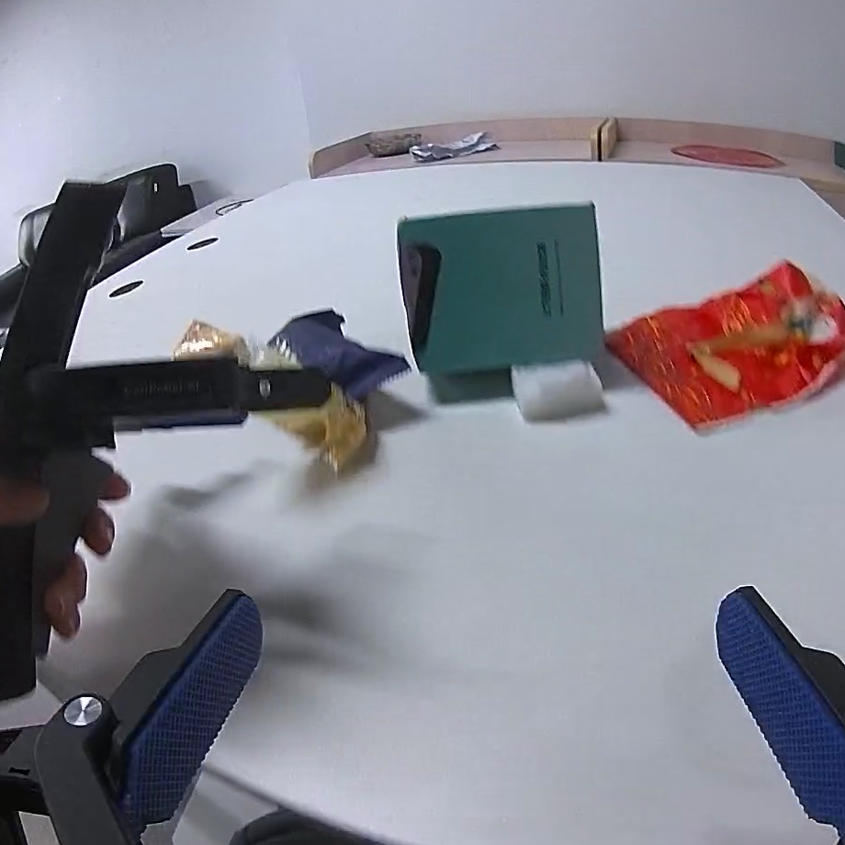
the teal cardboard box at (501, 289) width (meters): 0.120
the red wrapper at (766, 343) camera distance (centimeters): 37.2
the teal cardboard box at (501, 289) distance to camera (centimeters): 33.4
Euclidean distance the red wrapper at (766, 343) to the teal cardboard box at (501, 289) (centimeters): 19.9
